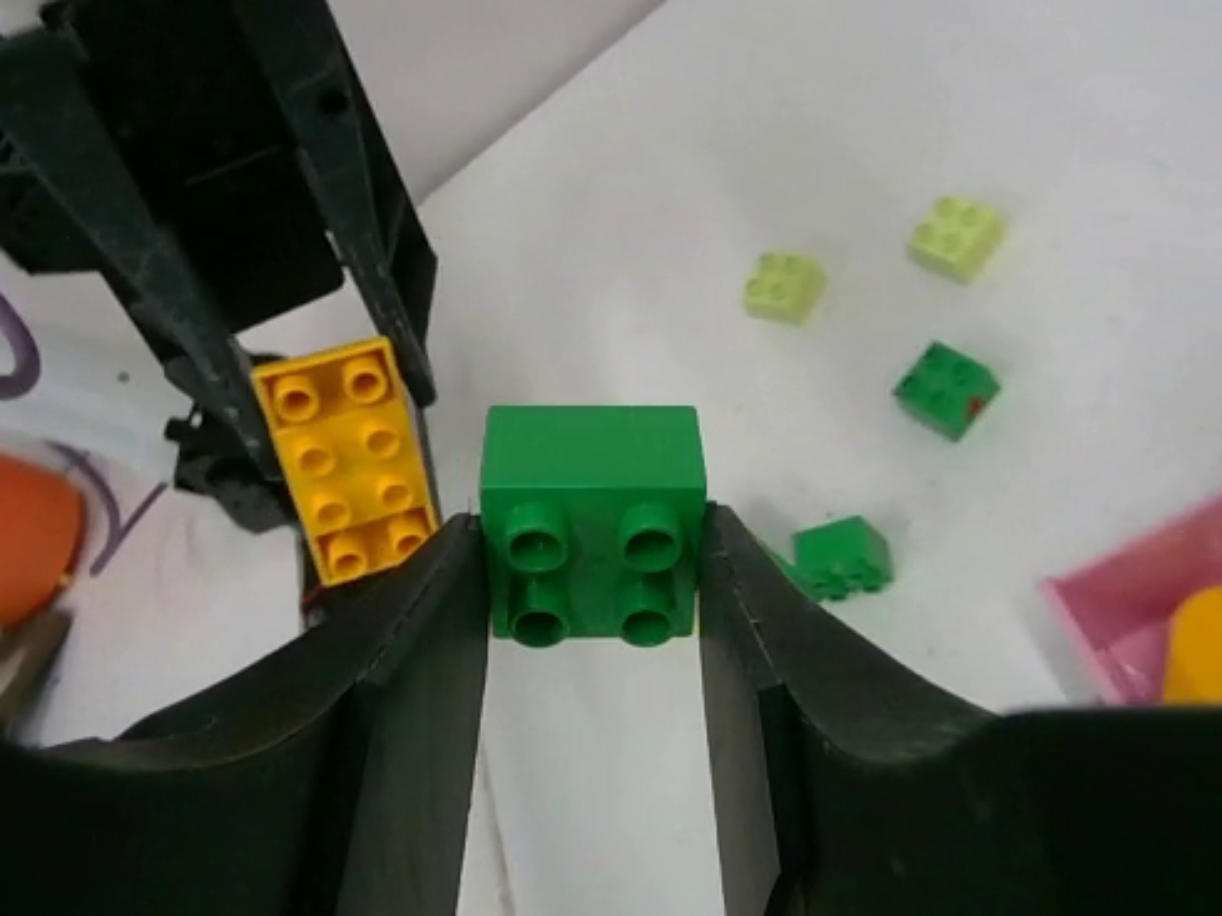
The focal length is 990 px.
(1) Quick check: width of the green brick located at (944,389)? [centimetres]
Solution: 3.3 cm.
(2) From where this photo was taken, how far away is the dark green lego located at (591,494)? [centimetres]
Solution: 13.6 cm.
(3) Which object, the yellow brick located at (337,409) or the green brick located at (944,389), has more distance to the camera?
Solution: The green brick.
